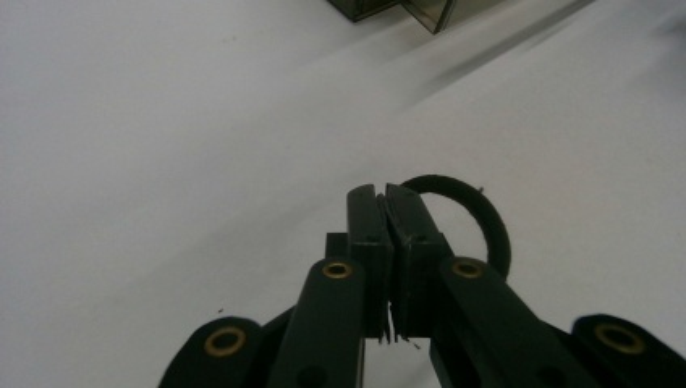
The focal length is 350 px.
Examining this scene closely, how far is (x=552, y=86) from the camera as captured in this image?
23.0cm

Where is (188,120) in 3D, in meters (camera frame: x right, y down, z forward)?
(-0.084, -0.040, 0.191)

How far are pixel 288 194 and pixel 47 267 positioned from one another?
106 millimetres

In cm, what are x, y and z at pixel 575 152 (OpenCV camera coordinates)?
(13.5, -2.4, 20.4)

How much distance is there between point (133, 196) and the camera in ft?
0.55

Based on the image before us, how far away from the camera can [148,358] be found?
0.441 feet

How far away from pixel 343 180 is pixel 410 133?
50 millimetres

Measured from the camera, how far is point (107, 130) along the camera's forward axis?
18.3 centimetres

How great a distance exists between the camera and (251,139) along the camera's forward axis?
0.19 m

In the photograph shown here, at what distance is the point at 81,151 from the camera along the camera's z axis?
176 millimetres

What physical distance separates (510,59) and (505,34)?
26mm

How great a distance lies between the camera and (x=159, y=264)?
0.15 m

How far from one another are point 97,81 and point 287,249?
0.15m

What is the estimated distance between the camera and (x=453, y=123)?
0.21 meters

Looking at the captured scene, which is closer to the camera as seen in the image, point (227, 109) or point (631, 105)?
point (227, 109)

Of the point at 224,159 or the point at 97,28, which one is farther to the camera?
the point at 97,28

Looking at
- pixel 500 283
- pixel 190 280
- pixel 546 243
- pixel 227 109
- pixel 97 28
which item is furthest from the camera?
pixel 97 28

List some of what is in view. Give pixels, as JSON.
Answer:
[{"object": "black ring", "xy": [476, 220]}]
